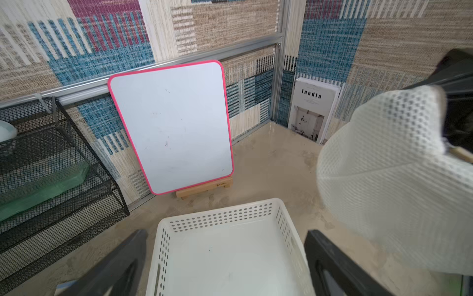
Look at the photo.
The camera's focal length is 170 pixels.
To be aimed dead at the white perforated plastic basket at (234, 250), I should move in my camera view down.
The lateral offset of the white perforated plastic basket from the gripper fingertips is 15 mm right.
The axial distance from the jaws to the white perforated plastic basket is 214 mm.
